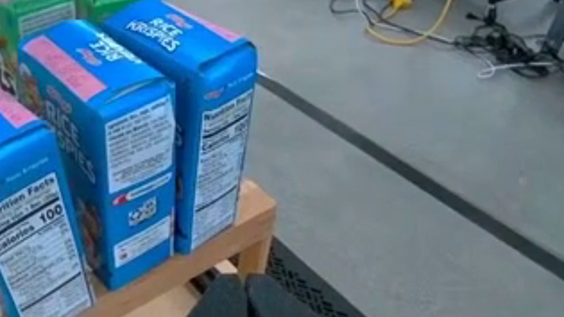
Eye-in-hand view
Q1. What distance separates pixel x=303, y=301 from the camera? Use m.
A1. 0.87 meters

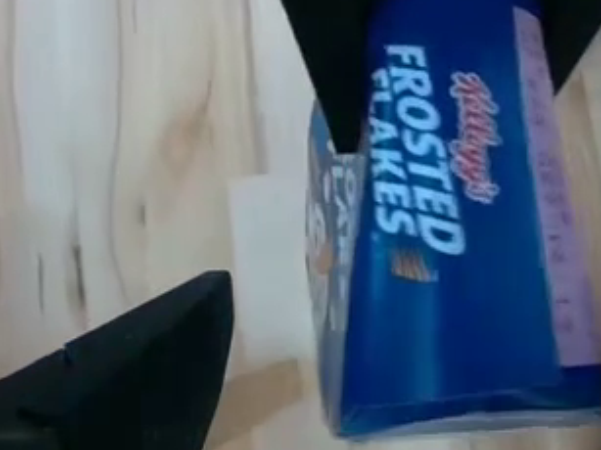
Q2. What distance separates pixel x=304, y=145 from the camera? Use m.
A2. 0.31 meters

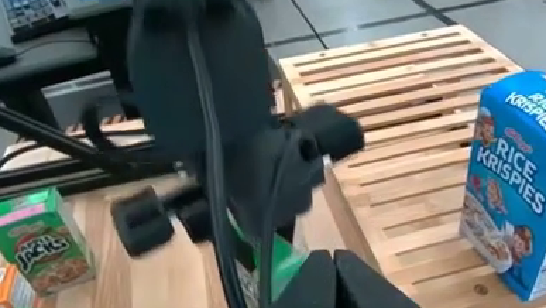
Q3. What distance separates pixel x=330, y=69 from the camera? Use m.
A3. 0.56 meters

